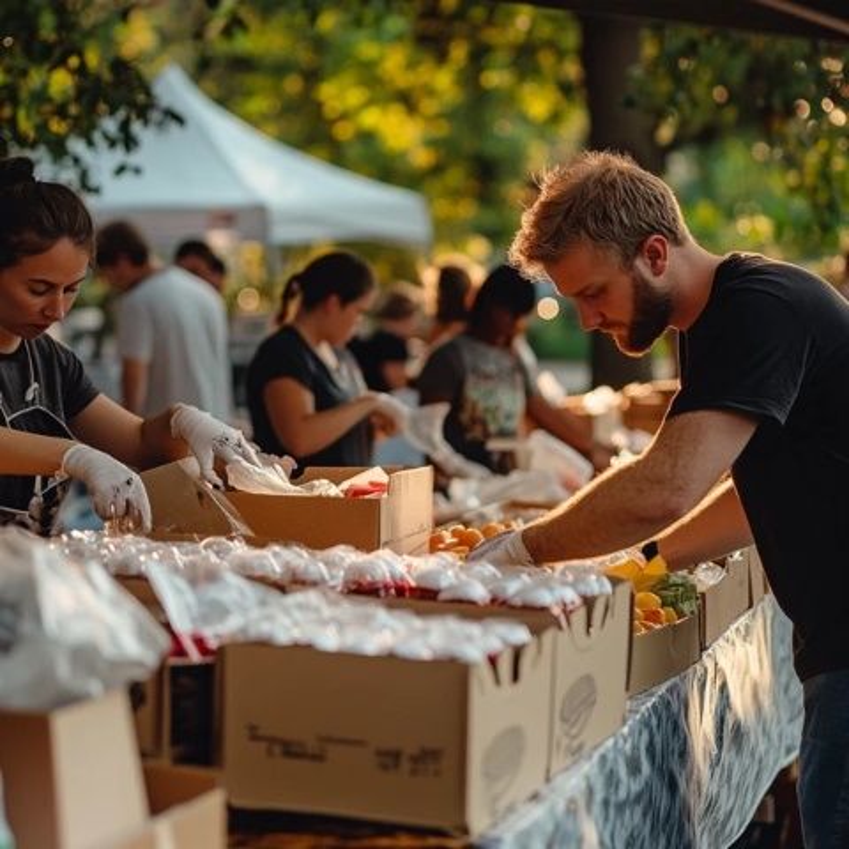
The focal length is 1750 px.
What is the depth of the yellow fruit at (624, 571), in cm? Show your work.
Opposite edges: (607, 569), (642, 569)
Real span ≈ 8.3 cm
Span in pixels = 642 − 607 = 35 px
Depth = focal length × real span / span in pixels = 1750 × 8.3 / 35 = 415.0 cm
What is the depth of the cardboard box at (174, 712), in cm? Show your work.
Opposite edges: (174, 657), (174, 763)
Real span ≈ 15.6 cm
Span in pixels = 763 − 657 = 106 px
Depth = focal length × real span / span in pixels = 1750 × 15.6 / 106 = 257.5 cm
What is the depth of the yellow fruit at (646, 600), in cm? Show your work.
Opposite edges: (634, 603), (662, 603)
Real span ≈ 6.1 cm
Span in pixels = 662 − 634 = 28 px
Depth = focal length × real span / span in pixels = 1750 × 6.1 / 28 = 381.2 cm
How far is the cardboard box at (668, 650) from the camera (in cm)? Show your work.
Opposite edges: (698, 614), (631, 695)
Real span ≈ 21.0 cm
Span in pixels = √((698 − 631)² + (695 − 614)²) = 105 px
Depth = focal length × real span / span in pixels = 1750 × 21.0 / 105 = 350.0 cm
